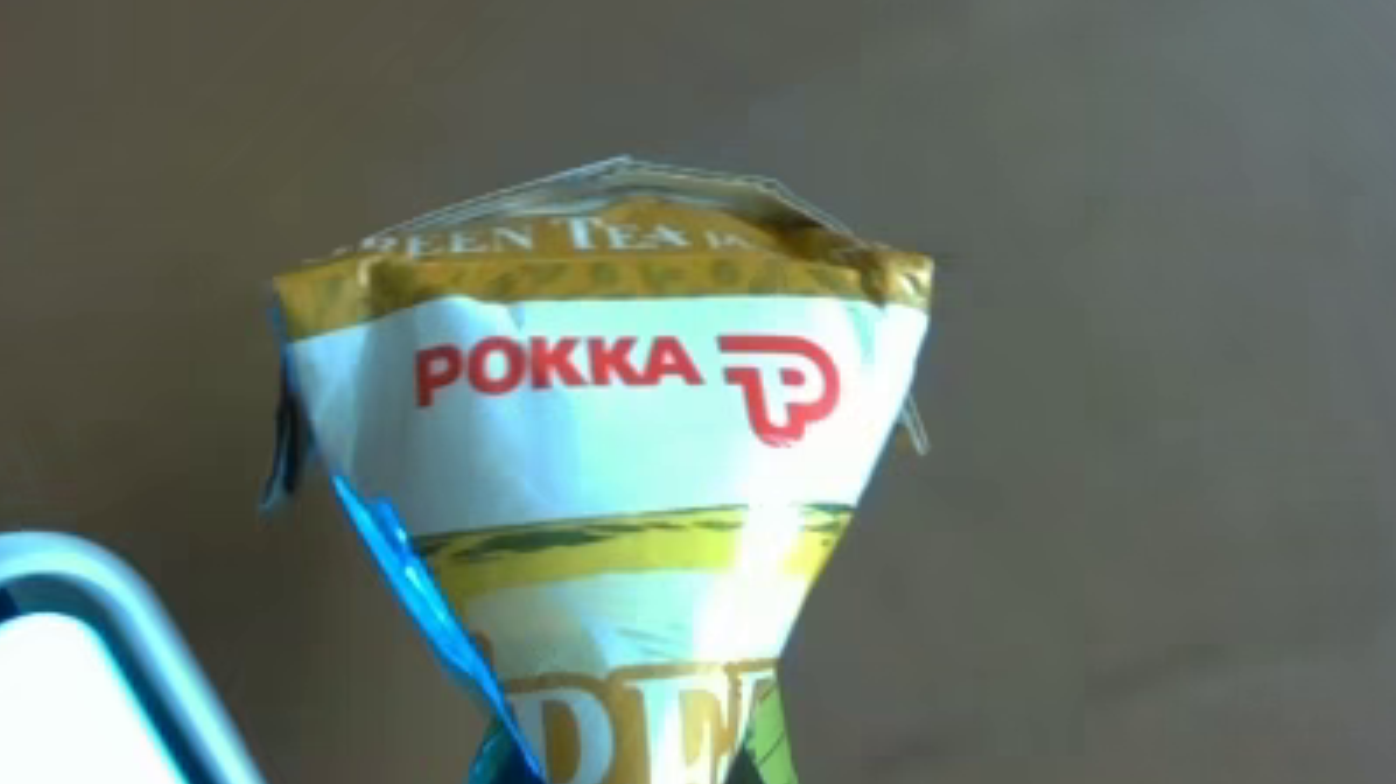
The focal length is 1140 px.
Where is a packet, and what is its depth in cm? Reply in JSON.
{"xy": [603, 358], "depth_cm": 8.9}
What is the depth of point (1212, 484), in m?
0.23
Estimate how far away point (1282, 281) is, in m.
0.22
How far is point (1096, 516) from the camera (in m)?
0.24
